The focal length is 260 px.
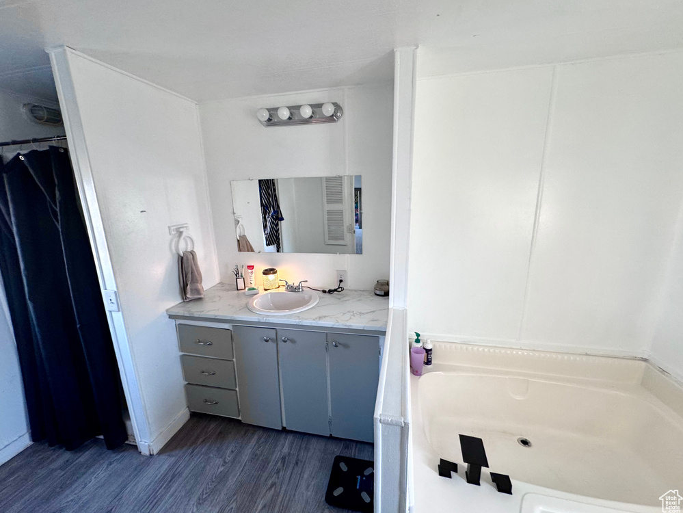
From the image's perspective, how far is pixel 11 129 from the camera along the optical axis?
1556 mm

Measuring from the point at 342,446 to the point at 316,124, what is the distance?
7.11ft

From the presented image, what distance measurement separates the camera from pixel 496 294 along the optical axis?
5.24 ft

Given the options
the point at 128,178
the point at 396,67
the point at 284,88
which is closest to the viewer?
the point at 396,67

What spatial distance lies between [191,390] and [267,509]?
3.09 ft

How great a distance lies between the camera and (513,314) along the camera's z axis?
62.7 inches

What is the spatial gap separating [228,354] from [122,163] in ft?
4.22

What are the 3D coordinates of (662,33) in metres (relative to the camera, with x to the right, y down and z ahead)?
(1.31, -0.91, 1.09)

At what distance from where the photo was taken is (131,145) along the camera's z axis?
4.91ft

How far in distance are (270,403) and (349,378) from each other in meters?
0.60

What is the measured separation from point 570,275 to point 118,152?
257cm

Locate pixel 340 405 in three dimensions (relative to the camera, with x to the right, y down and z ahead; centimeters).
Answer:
(-1, 94, 167)

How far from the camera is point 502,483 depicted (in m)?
1.02

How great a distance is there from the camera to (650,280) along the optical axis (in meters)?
1.40

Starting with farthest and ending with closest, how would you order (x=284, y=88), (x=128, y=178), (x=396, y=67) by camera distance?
(x=284, y=88) > (x=128, y=178) > (x=396, y=67)

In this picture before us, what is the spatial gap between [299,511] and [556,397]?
153 cm

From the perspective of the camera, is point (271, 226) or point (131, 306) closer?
point (131, 306)

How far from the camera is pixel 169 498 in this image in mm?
1409

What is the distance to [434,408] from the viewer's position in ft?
5.22

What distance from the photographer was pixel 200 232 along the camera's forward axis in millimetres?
2063

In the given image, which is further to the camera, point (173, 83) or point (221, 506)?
point (173, 83)

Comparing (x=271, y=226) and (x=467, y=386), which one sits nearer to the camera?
(x=467, y=386)

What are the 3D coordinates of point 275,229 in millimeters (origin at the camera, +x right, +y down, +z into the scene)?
(-513, -210, 2056)
